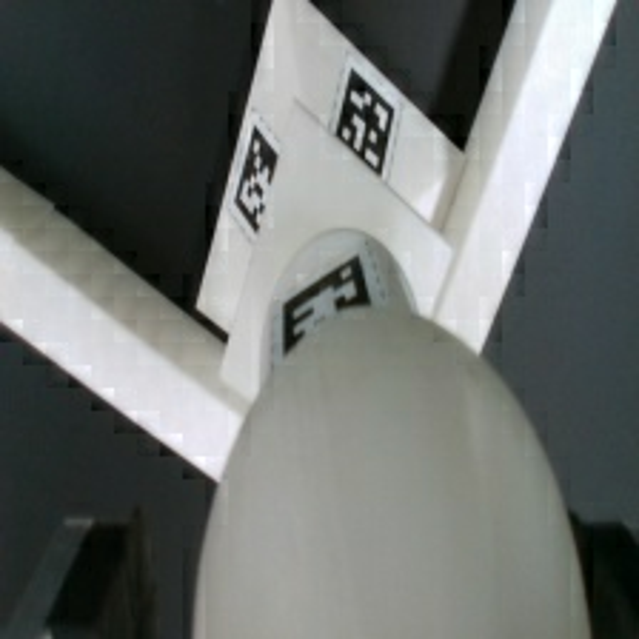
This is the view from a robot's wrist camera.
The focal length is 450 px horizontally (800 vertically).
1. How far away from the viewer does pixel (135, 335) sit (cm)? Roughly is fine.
18 centimetres.
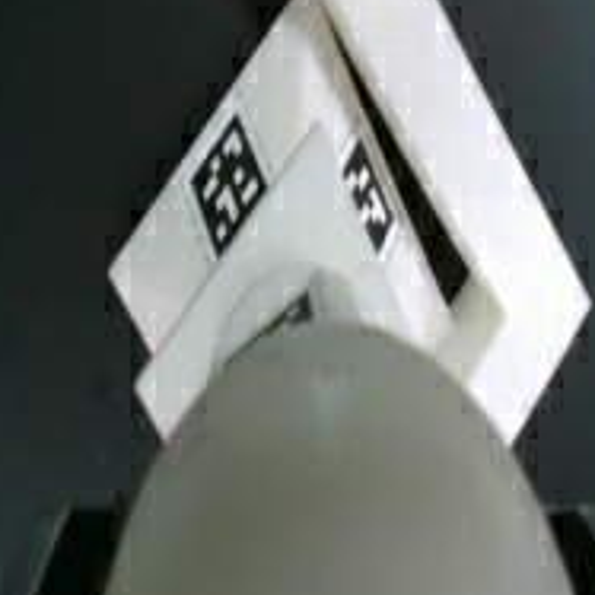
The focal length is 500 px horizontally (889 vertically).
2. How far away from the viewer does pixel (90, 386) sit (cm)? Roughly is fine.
18 centimetres.
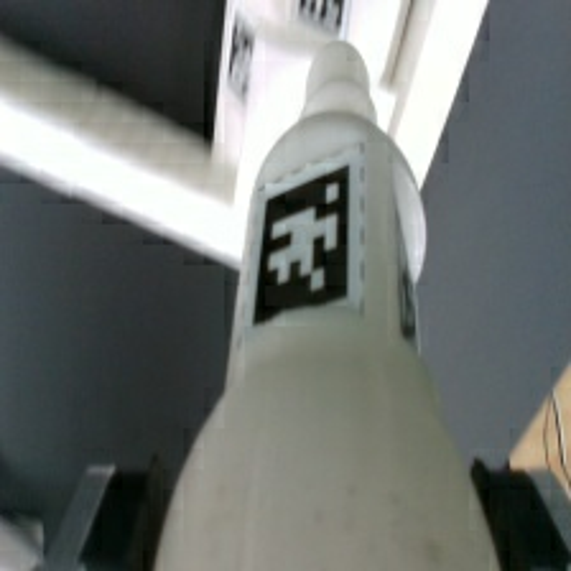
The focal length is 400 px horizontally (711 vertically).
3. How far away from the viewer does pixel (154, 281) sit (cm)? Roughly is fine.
27 centimetres.
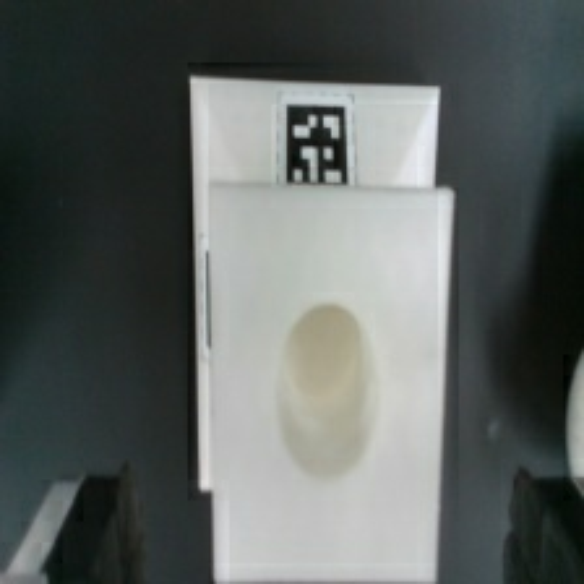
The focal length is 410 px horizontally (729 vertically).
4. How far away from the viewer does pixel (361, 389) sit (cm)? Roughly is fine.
11 centimetres.
